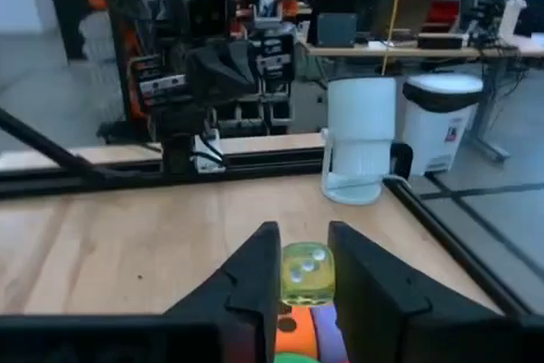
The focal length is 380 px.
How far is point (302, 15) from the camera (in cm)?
222.1
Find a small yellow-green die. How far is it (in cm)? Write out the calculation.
Position in the image: (307, 274)
Opposite edges: (307, 242), (307, 305)
Size in the image = 305 - 242 = 63 px
Real size ≈ 1.7 cm
Distance = focal length · real size / size in the image = 380 · 1.7 / 63 = 10.3 cm
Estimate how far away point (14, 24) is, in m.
4.40
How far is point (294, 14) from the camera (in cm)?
205.1
